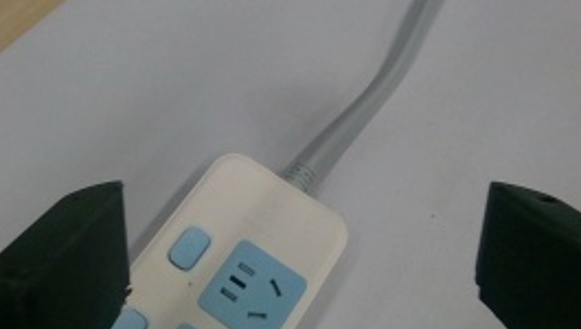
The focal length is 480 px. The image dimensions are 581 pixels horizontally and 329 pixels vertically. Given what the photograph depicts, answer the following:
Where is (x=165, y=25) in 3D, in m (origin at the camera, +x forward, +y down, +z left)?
(0.280, -0.083, 0.075)

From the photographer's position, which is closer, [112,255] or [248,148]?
[112,255]

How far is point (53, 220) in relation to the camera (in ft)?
0.258

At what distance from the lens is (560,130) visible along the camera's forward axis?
0.281 m

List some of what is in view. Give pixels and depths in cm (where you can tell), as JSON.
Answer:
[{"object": "bare table", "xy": [564, 55], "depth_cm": 30.4}, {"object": "power strip", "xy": [235, 299], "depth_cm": 19.3}, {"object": "grey cord", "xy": [411, 36]}]

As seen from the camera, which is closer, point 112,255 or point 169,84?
point 112,255

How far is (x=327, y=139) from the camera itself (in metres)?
0.261

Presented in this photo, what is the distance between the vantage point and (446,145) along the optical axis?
0.880ft

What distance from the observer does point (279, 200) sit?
213mm

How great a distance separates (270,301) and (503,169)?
0.501 feet

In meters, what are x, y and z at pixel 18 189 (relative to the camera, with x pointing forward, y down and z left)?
(0.230, 0.013, 0.137)

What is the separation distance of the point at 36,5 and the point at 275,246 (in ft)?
0.766

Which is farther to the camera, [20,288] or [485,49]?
[485,49]

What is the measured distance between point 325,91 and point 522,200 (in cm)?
19.3

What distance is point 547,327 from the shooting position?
8.1 centimetres

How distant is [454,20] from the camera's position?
0.306m

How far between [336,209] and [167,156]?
9.2cm

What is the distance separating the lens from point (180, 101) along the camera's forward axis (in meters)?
0.260
